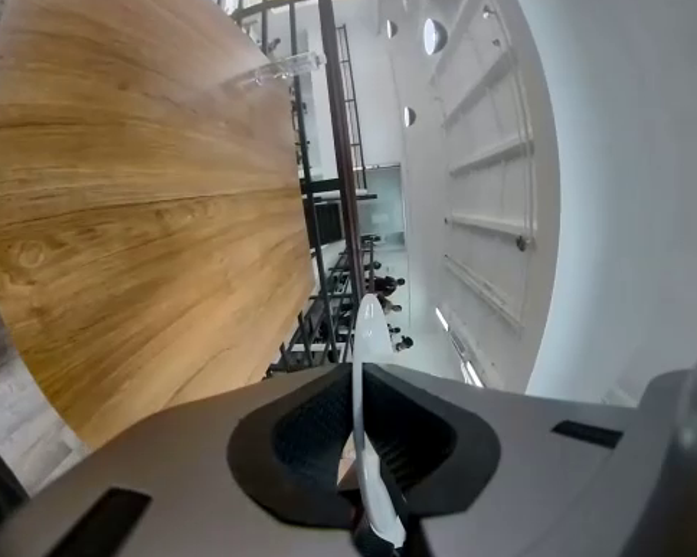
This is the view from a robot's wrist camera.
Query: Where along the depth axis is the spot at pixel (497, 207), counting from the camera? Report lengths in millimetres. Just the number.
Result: 3123
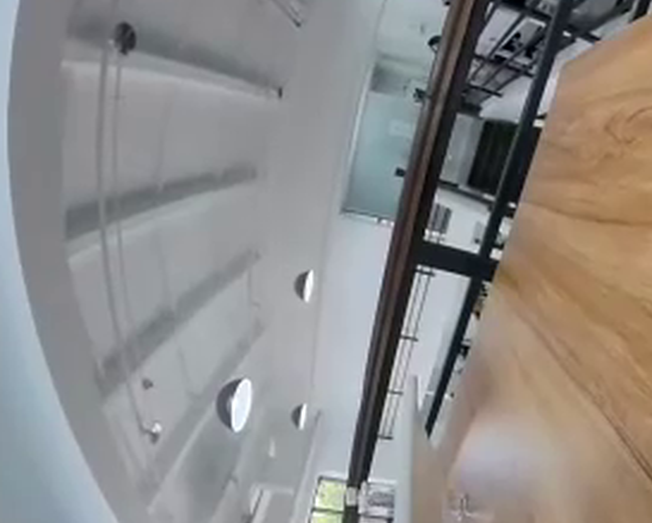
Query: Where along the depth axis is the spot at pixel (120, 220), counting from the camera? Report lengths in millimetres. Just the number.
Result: 3089
